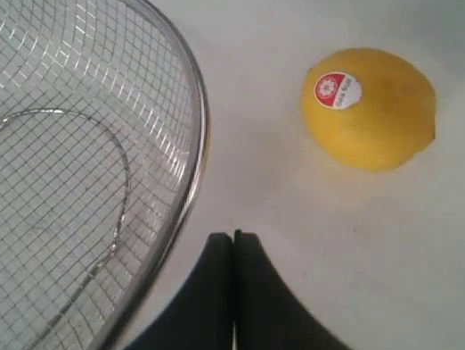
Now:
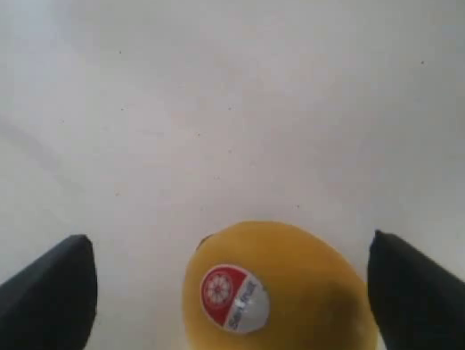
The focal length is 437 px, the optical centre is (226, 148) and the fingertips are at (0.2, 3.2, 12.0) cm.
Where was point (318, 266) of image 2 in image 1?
[393, 66]
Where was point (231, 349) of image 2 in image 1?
[338, 119]
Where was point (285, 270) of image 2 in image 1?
[371, 69]
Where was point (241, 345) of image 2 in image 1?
[344, 115]
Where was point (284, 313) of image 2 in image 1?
[372, 92]
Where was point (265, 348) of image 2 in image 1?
[360, 114]
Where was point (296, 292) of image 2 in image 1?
[379, 80]
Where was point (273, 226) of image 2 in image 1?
[361, 48]
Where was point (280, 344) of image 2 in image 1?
[369, 110]
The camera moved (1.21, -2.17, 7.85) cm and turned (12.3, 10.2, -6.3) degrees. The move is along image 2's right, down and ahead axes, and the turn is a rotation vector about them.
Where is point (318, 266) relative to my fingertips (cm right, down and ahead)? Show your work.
Match in image 1: (393, 66)
Lens distortion: small
With the camera's turn undone = (393, 66) rotated by (-12.3, -10.2, 6.3) degrees = (309, 176)
Parallax in y = 176 - 266 = -90 px
Pixels from centre = 176 - 148 = 28 px
Depth = (focal length · move down - pixels from centre · move ahead) / parallax = (437 · (-2.17) - 28 · 7.85) / (-90) = (-948.29 - 219.8) / (-90) = -1168.09 / (-90) = 13.0 cm
Right of the camera = (x - centre x) · depth / focal length = (318 - 226) · 13.0 / 437 = 2.7 cm
Down from the camera = (y - centre y) · depth / focal length = (266 - 148) · 13.0 / 437 = 3.5 cm
From the fingertips = (right, down, depth) - fingertips = (2.7, 3.5, 13.0) - (0.2, 3.2, 12.0) = (2.5, 0.3, 1.0) cm
If I closed now, would that point be between the fingertips? maybe
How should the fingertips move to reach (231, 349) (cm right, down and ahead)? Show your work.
Match in image 1: (338, 119)
Lens distortion: small
With the camera's turn undone = (338, 119) rotated by (-12.3, -10.2, 6.3) degrees = (256, 221)
Parallax in y = 221 - 349 = -128 px
Pixels from centre = 221 - 148 = 73 px
Depth = (focal length · move down - pixels from centre · move ahead) / parallax = (437 · (-2.17) - 73 · 7.85) / (-128) = (-948.29 - 573.05) / (-128) = -1521.34 / (-128) = 11.9 cm
Right of the camera = (x - centre x) · depth / focal length = (231 - 226) · 11.9 / 437 = 0.1 cm
Down from the camera = (y - centre y) · depth / focal length = (349 - 148) · 11.9 / 437 = 5.5 cm
From the fingertips = (right, down, depth) - fingertips = (0.1, 5.5, 11.9) - (0.2, 3.2, 12.0) = (-0.1, 2.3, -0.1) cm
If I closed now, would that point be between the fingertips? no
